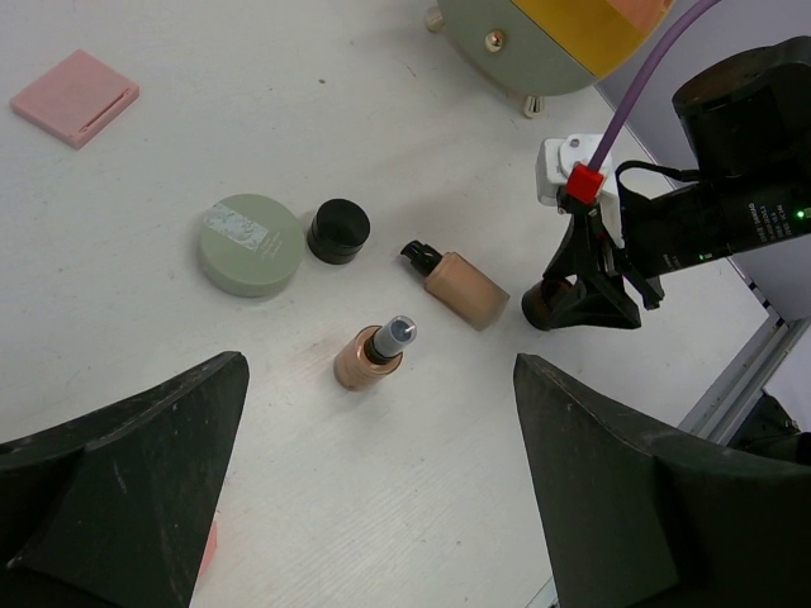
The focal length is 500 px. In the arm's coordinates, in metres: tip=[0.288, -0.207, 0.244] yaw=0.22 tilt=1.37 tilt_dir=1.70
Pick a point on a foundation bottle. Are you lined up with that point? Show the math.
Foundation bottle: pixel (370, 357)
Going straight down, the gripper lands at: (259, 472)
Offset right in the picture ≈ 0.057 m
Offset up in the picture ≈ 0.070 m
Picture right, in the arm's axes = (cos(yaw), sin(yaw)) = (cos(0.22), sin(0.22)) = (0.976, 0.218)
Picture up, in the arm's axes = (-sin(yaw), cos(yaw)) = (-0.218, 0.976)
Move = offset right × picture right + offset up × picture up = 0.057 × (0.976, 0.218) + 0.070 × (-0.218, 0.976) = (0.040, 0.081) m
New position = tip + move = (0.288, -0.207) + (0.040, 0.081) = (0.328, -0.126) m
Distance to move = √(0.040² + 0.081²) = 0.090 m
Lined up (within 0.02 m)? 0.090 ≥ 0.02, so no
